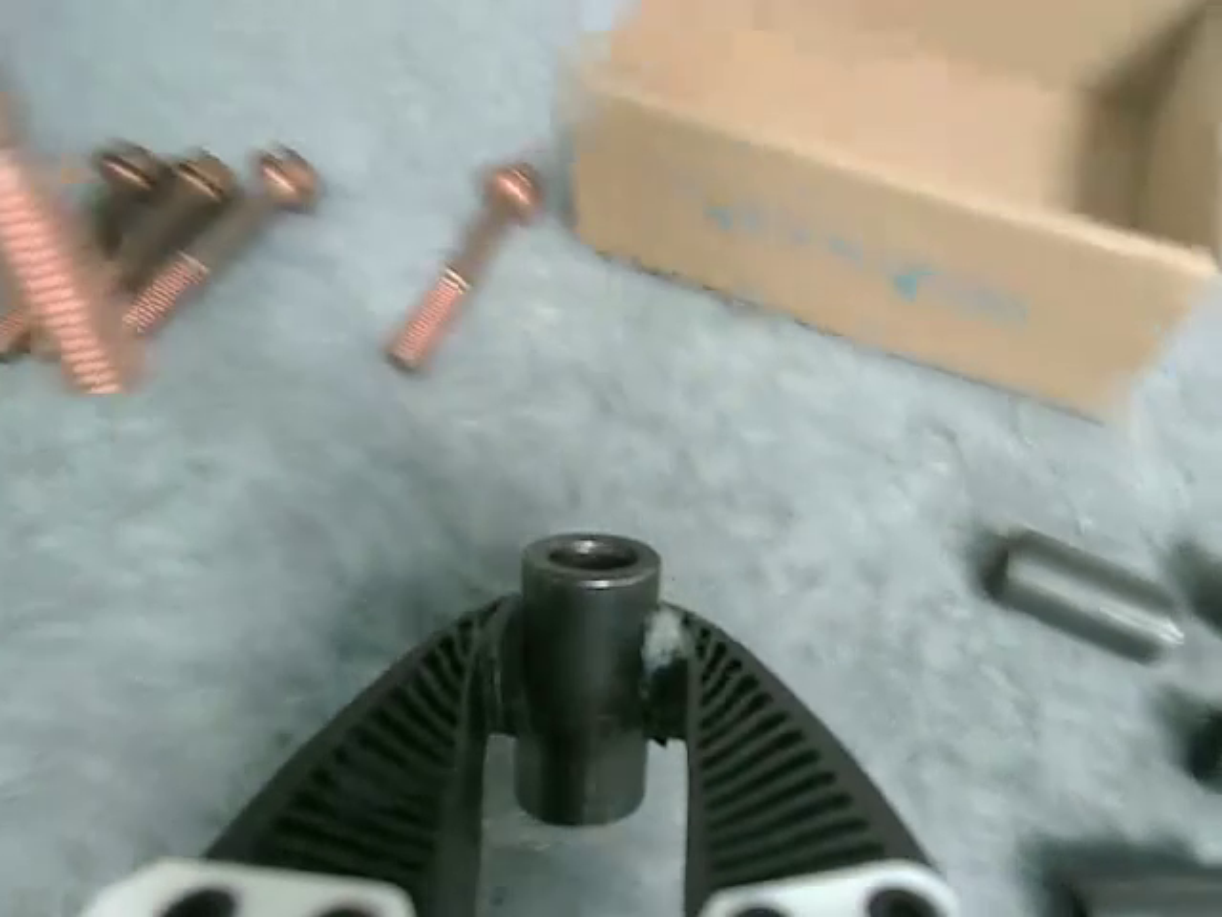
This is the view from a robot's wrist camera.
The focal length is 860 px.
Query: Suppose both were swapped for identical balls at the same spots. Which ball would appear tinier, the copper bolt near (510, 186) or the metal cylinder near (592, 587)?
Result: the copper bolt
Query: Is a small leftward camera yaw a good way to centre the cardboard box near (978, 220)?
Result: no
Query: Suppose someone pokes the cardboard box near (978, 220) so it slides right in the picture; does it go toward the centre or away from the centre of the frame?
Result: away from the centre
